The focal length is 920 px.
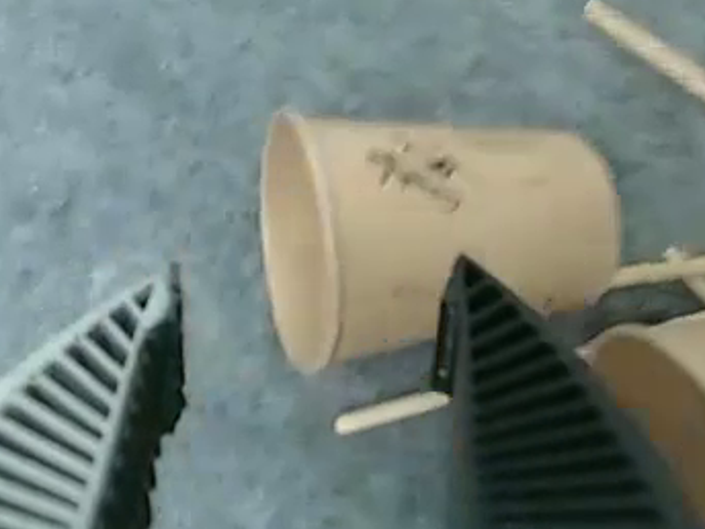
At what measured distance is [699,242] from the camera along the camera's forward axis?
30.6 cm

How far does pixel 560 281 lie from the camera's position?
0.242 m

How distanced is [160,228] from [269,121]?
0.048 m

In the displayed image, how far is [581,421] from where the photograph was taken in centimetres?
10.2

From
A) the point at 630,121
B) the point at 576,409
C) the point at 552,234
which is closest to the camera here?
the point at 576,409

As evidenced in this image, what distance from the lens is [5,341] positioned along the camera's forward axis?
0.264 metres

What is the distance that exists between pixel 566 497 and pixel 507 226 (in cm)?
14.2

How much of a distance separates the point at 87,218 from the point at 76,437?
18.5 centimetres

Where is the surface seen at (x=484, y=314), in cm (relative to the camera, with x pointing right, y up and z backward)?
(1.7, -0.6, -12.1)

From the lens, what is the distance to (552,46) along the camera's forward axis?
307 mm

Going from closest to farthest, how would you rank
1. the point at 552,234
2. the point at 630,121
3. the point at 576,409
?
the point at 576,409, the point at 552,234, the point at 630,121

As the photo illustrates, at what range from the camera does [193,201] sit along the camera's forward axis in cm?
27.9

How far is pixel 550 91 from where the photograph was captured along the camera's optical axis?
30.4 centimetres

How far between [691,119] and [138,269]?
186 millimetres

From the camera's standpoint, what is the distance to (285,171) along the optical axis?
26.4 centimetres

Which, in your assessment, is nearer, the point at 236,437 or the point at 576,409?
the point at 576,409

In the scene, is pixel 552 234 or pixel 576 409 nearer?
pixel 576 409

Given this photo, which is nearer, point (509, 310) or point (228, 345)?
point (509, 310)

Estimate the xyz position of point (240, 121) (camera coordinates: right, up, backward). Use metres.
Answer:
(-0.035, 0.044, -0.285)

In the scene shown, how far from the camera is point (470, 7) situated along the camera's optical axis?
304mm

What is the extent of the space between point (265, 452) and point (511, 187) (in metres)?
0.106

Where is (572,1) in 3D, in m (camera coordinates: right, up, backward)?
(0.074, 0.089, -0.311)
